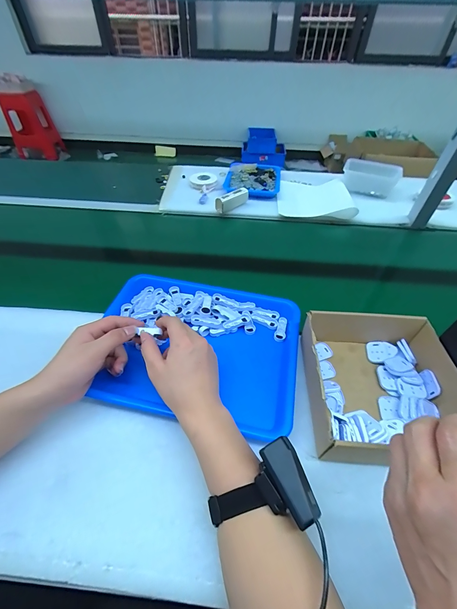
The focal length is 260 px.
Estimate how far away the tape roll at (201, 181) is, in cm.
85.4
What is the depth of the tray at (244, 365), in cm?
44.5
